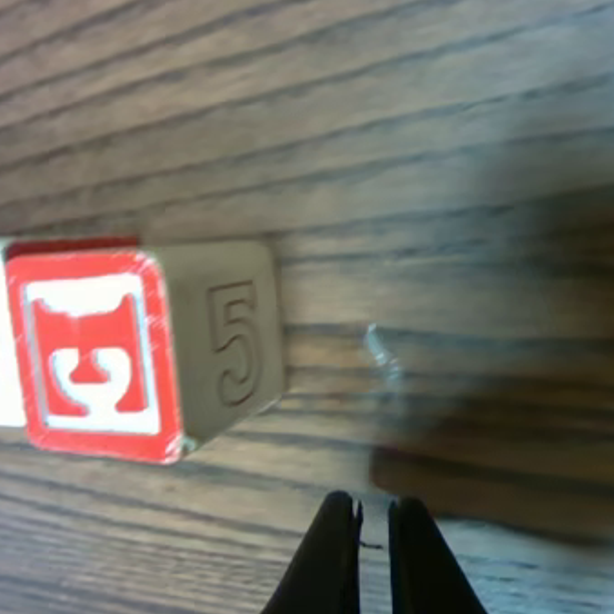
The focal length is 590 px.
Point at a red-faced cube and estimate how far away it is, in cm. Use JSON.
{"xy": [146, 322], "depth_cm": 8.1}
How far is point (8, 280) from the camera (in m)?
0.088
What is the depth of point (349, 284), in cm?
10.3
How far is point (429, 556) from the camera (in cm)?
7.3
